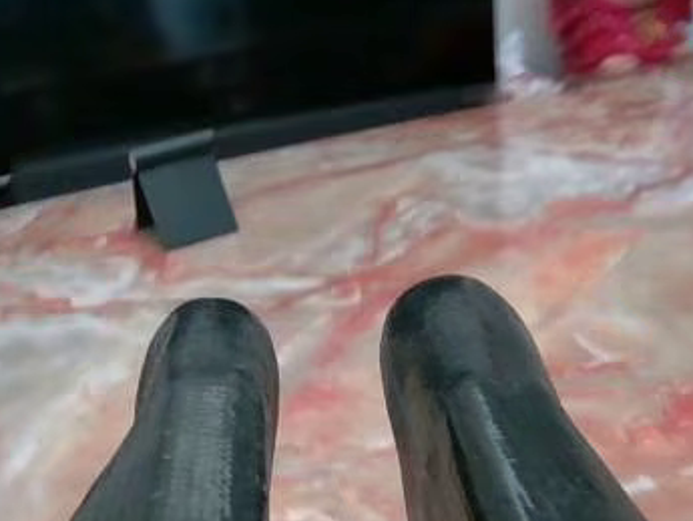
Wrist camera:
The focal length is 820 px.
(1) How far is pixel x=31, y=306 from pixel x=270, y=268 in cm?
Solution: About 16.9 cm
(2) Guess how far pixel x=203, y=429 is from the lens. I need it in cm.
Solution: About 7.3 cm
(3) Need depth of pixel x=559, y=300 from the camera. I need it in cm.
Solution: About 46.6 cm
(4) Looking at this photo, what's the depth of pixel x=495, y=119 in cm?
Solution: About 88.5 cm
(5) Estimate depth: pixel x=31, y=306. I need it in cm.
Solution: About 54.8 cm
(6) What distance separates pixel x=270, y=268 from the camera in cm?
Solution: About 55.6 cm
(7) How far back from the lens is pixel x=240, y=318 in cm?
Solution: About 10.1 cm
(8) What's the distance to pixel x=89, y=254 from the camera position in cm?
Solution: About 63.2 cm
